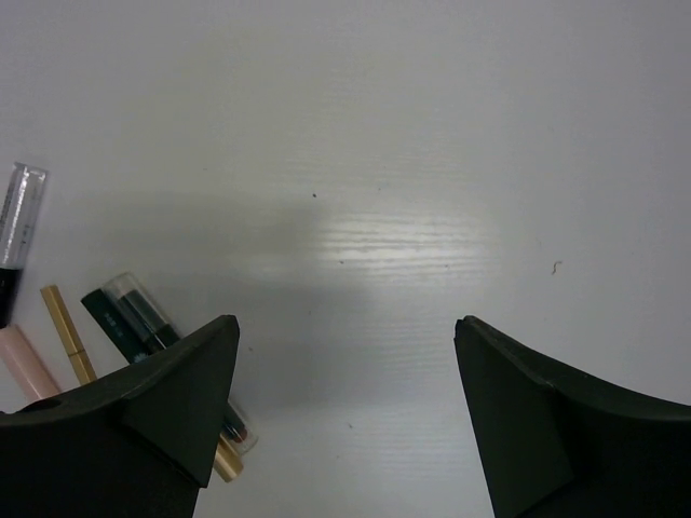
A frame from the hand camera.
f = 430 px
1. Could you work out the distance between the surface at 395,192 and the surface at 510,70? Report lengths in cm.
10.5 centimeters.
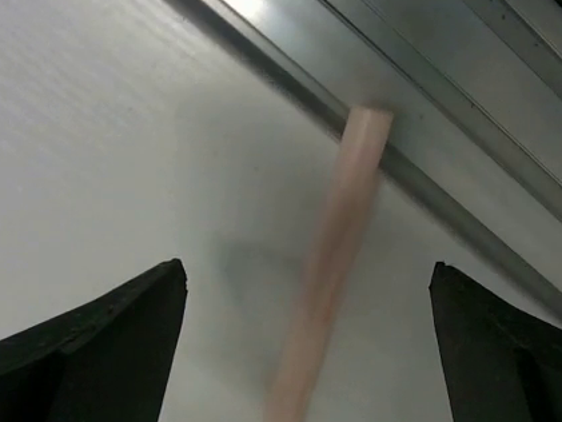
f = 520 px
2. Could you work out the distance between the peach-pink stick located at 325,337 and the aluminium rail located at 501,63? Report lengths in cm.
10.8 centimeters.
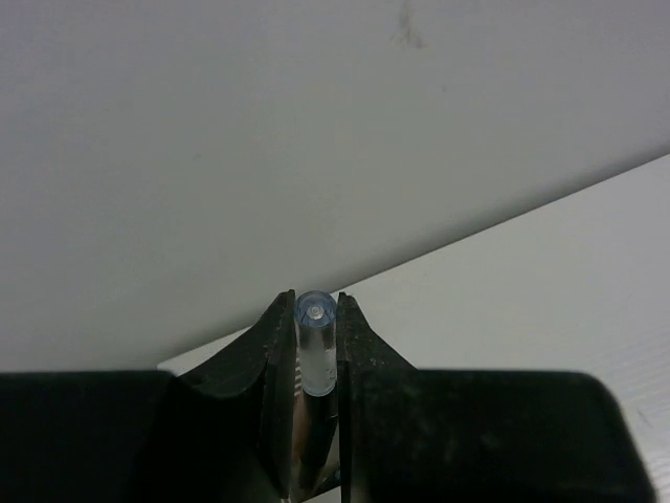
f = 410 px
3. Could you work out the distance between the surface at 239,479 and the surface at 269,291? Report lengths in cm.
28.9 centimeters.
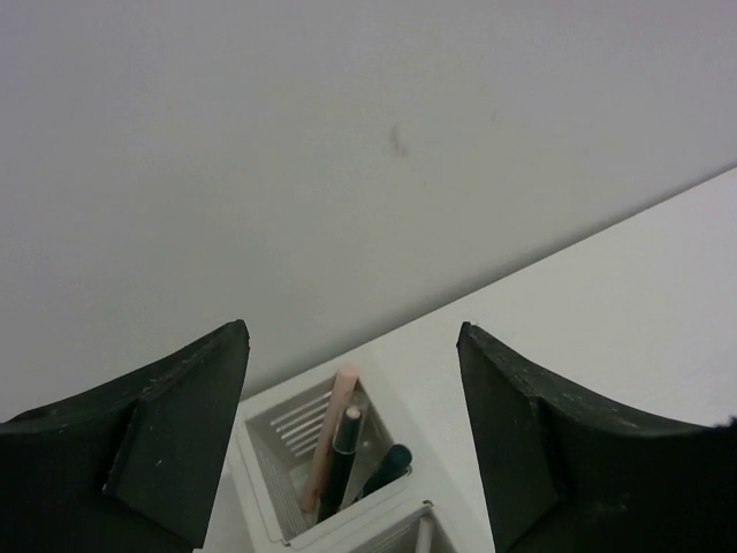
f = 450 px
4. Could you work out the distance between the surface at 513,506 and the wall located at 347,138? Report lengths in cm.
25.0 centimeters.
